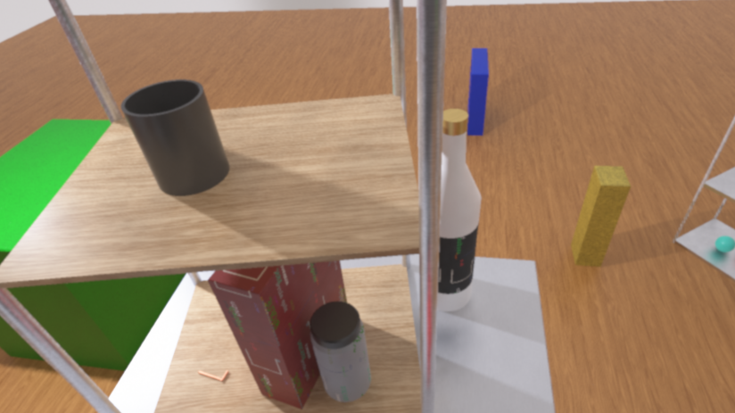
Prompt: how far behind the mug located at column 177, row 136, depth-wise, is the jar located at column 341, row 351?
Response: 10.7cm

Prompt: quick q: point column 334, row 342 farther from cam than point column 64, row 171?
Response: no

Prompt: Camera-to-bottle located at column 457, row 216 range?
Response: 54.2cm

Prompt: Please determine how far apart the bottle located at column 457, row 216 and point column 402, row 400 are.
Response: 23.8cm

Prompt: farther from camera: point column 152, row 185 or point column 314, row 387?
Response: point column 314, row 387

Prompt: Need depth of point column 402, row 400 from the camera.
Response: 55.7cm

